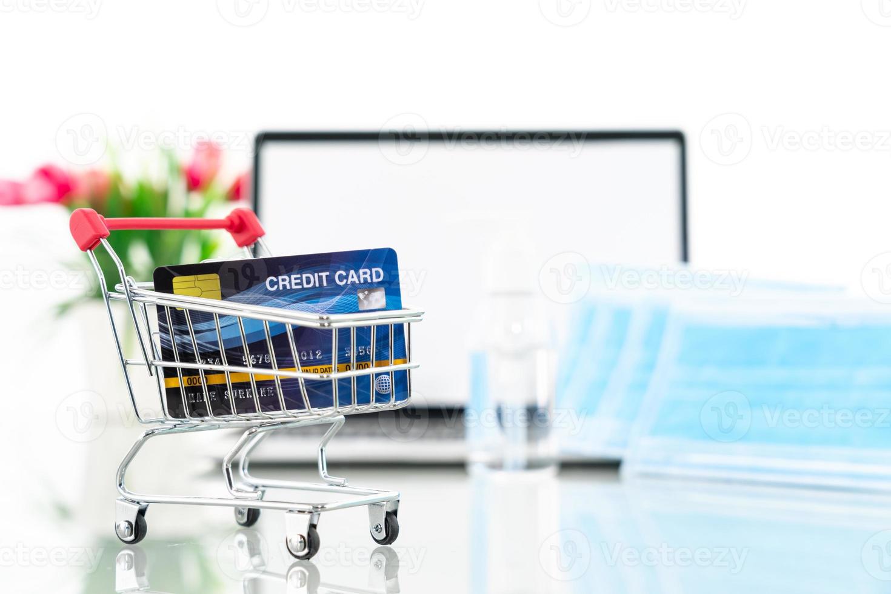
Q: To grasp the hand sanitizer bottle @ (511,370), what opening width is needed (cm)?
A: 4.4cm.
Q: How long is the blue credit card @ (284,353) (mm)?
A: 96mm.
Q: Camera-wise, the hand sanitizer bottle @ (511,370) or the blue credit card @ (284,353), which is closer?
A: The blue credit card.
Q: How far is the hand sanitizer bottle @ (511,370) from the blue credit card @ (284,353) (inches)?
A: 7.4in.
